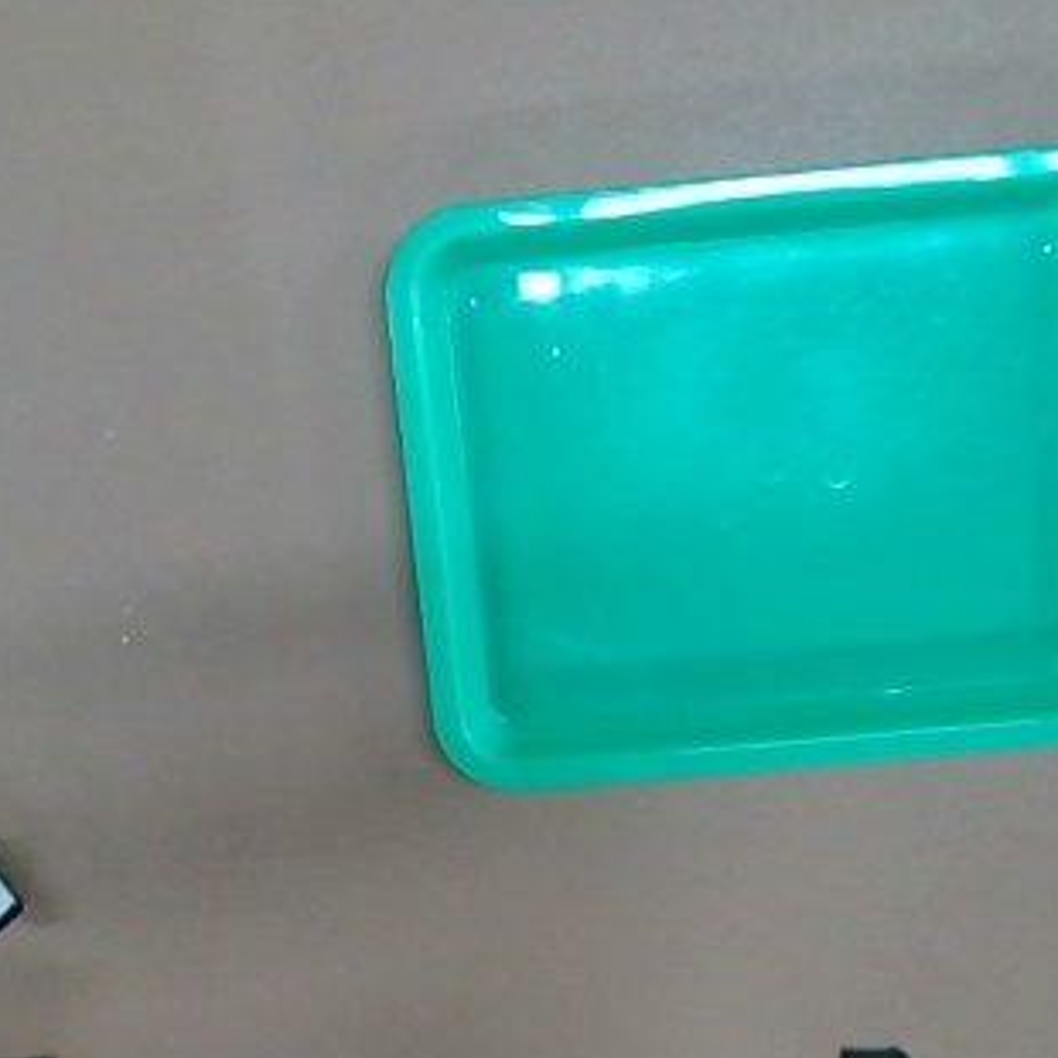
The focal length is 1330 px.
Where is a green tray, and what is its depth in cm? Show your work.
Location: (790, 455)
Edge pixels: (765, 178), (818, 762)
Apparent size = √((818 − 765)² + (762 − 178)²) = 586 px
True size ≈ 26.0 cm
Distance from the camera = focal length × true size / apparent size = 1330 × 26.0 / 586 = 59.0 cm
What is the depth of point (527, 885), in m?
0.65
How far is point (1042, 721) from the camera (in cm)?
59.7
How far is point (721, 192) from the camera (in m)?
0.57
